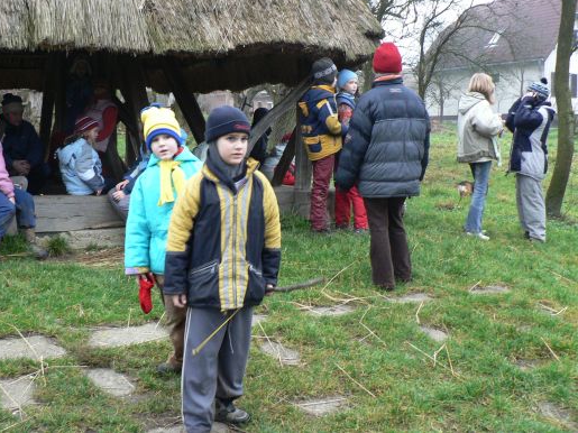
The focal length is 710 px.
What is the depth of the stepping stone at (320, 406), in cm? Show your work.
Edges: (295, 407), (348, 402)
True size ≈ 27.6 cm
Size in pixels = √((348 - 295)² + (407 - 402)²) = 53 px
Depth = focal length · true size / size in pixels = 710 · 27.6 / 53 = 369.7 cm
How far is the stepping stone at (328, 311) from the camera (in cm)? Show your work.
Edges: (308, 312), (353, 309)
True size ≈ 33.6 cm
Size in pixels = √((353 - 308)² + (312 - 309)²) = 45 px
Depth = focal length · true size / size in pixels = 710 · 33.6 / 45 = 530.1 cm
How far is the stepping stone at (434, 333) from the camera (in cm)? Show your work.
Edges: (420, 328), (448, 338)
True size ≈ 20.1 cm
Size in pixels = √((448 - 420)² + (338 - 328)²) = 30 px
Depth = focal length · true size / size in pixels = 710 · 20.1 / 30 = 475.7 cm
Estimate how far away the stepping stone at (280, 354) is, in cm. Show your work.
Edges: (261, 343), (300, 363)
True size ≈ 26.9 cm
Size in pixels = √((300 - 261)² + (363 - 343)²) = 44 px
Depth = focal length · true size / size in pixels = 710 · 26.9 / 44 = 434.1 cm
